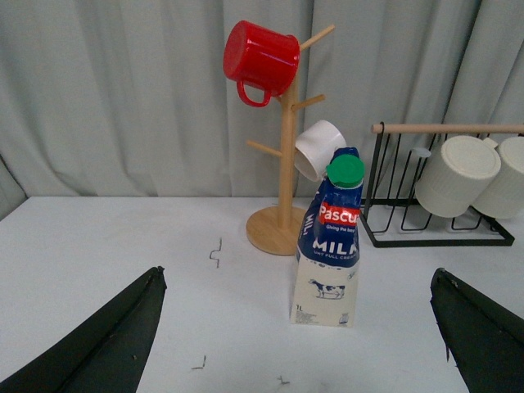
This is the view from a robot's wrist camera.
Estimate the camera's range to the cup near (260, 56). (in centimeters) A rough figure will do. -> 36 cm
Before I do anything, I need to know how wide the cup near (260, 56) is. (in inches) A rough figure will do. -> 4 in
